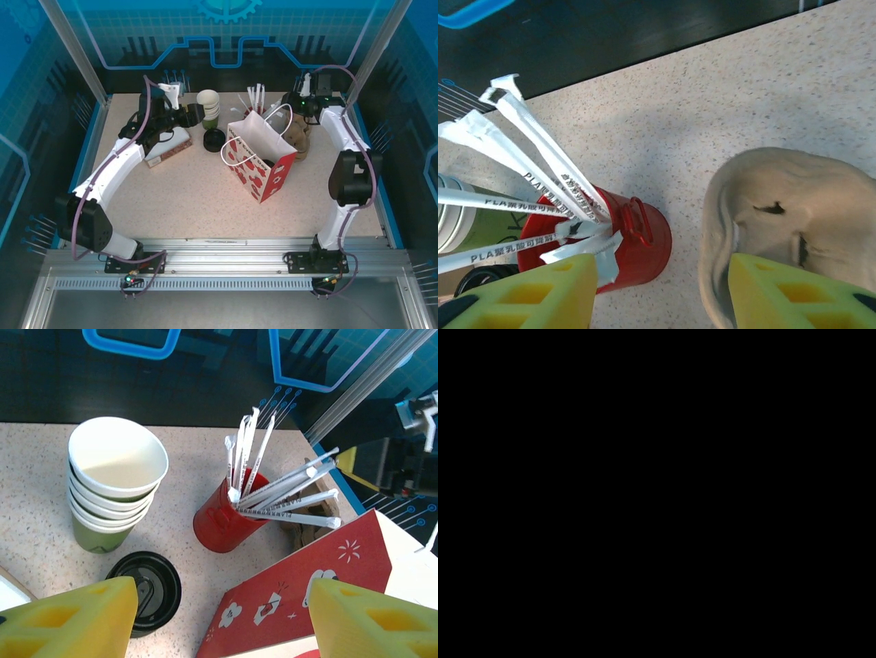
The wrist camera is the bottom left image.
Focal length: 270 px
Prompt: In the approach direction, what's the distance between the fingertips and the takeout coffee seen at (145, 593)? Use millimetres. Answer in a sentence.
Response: The takeout coffee seen at (145, 593) lies ahead of the gripper tips, along the gripper axis, by 159 mm.

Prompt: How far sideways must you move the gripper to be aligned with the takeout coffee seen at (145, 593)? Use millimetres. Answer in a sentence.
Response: The lateral offset of the takeout coffee seen at (145, 593) from the gripper fingertips is 92 mm to the left.

